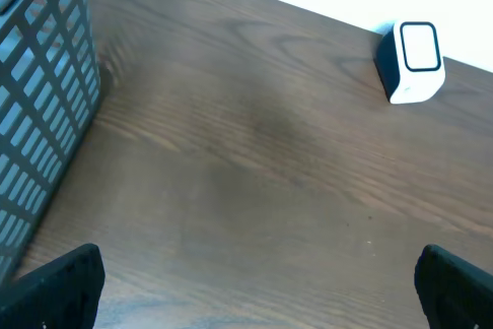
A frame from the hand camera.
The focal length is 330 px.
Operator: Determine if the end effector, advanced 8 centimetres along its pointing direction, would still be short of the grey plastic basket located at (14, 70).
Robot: Yes
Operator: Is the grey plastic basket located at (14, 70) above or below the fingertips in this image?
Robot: The grey plastic basket located at (14, 70) appears above the fingertips in the image.
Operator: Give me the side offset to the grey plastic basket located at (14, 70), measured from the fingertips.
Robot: 17.5 centimetres left, roughly.
